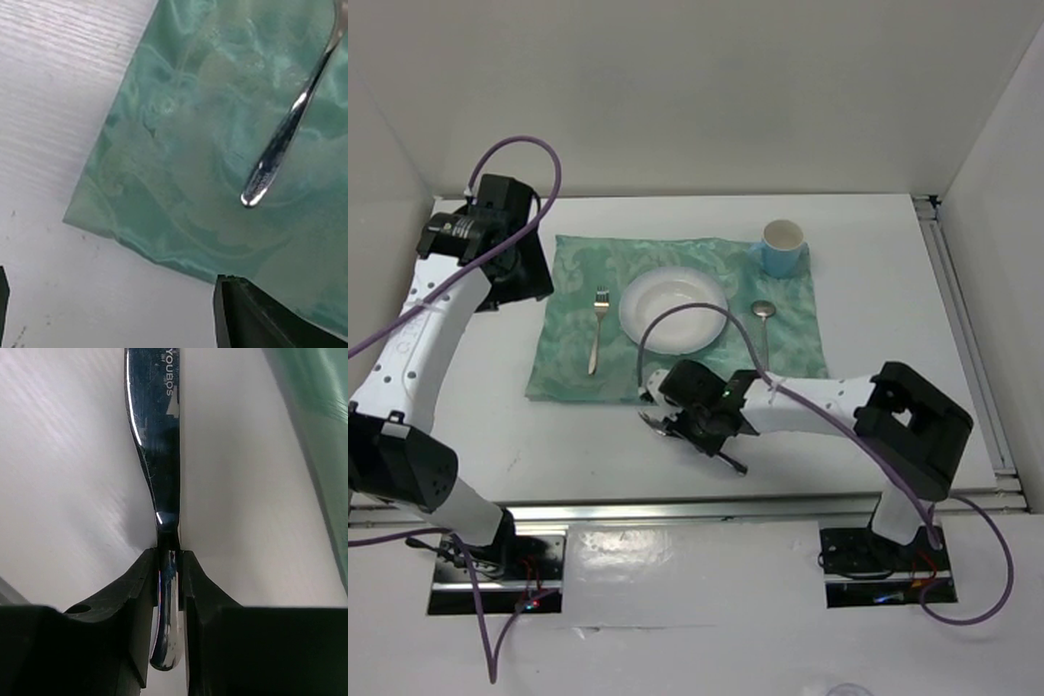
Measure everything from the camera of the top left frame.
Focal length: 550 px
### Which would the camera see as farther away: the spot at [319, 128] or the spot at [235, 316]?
spot at [319, 128]

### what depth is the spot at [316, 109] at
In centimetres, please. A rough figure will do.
36

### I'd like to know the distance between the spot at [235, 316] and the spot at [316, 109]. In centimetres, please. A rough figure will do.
25

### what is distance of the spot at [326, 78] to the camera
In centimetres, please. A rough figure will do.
35

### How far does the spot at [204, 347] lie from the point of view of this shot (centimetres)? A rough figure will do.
40

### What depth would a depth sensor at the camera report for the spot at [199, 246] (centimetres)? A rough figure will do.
37

